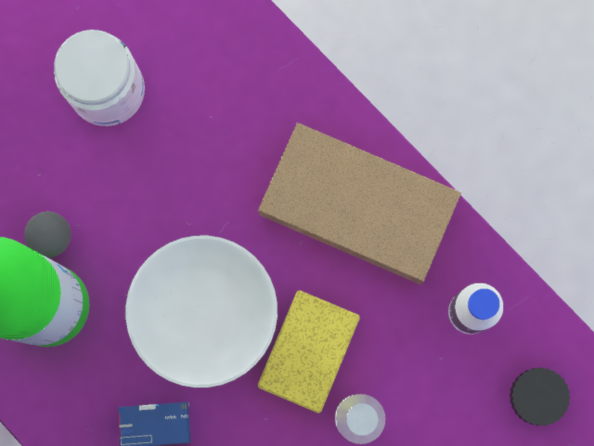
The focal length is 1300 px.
what depth is the box at (154, 425) at
[feet] Reply in plain English. Answer: 4.4 feet or so.
Determine whether the bowl at (201, 311) is positioned farther from the camera than pixel (563, 61). Yes or no? Answer: no
distance from camera to the cap at (539, 396) (feet)? Reply in plain English. Answer: The depth is 4.4 feet.
The jar at (98, 77): more than 7 feet from the lens or not? Yes or no? Answer: no
What distance separates pixel (500, 415) from the camera (feet)? Reply in plain English. Answer: About 4.5 feet.
What's the z-distance of pixel (376, 356) from the camera (feet)? Reply in plain English. Answer: Approximately 4.5 feet.
Work out how far pixel (58, 240) is from the camera's viewpoint. [feet] Reply in plain English. Answer: It's about 4.4 feet away.
